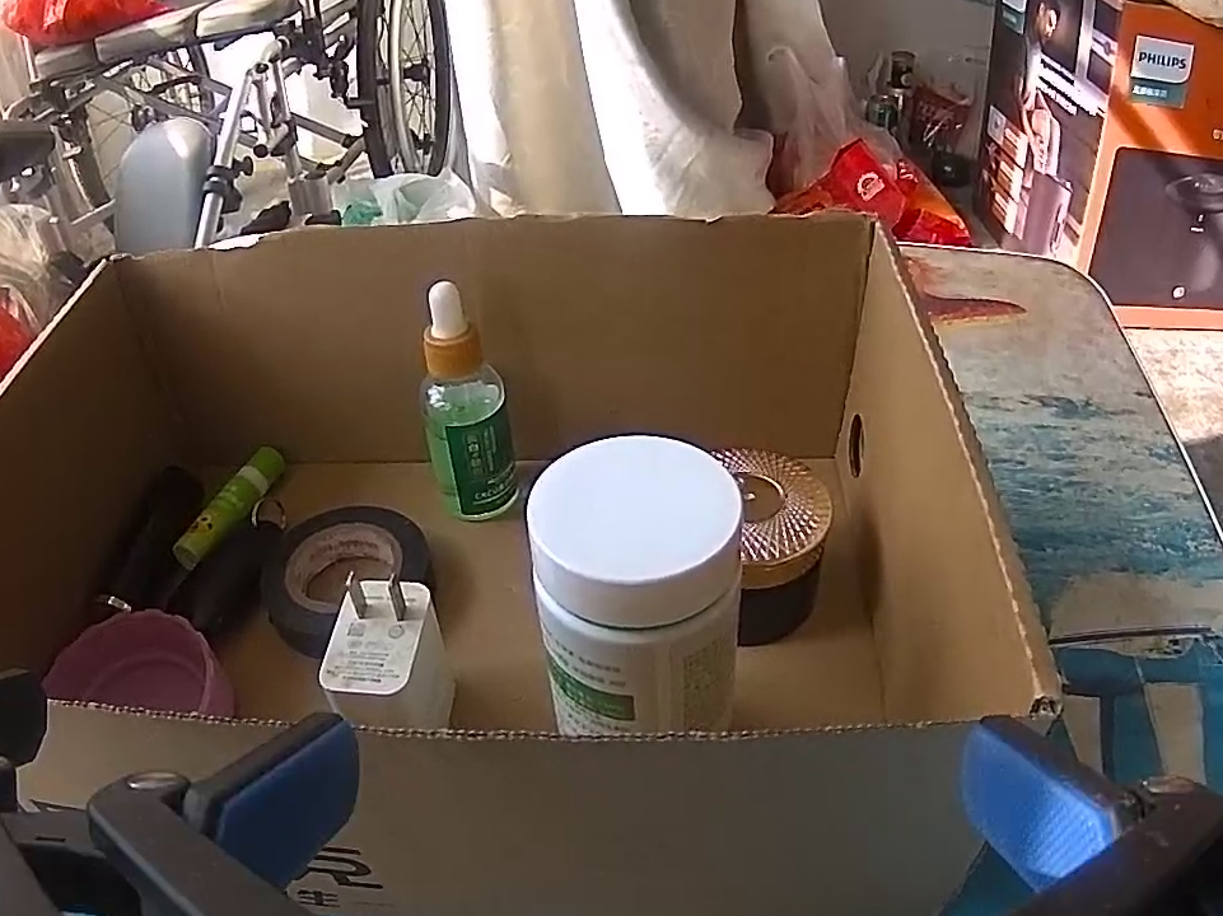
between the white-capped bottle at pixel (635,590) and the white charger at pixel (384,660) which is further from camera the white charger
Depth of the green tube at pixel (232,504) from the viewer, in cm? around 38.2 centimetres
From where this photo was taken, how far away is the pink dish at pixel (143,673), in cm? around 31.9 centimetres
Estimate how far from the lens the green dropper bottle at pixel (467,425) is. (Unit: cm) around 35.9 centimetres
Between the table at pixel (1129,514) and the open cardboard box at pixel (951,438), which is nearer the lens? the open cardboard box
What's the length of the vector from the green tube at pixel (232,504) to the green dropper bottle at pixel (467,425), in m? around 0.117 metres
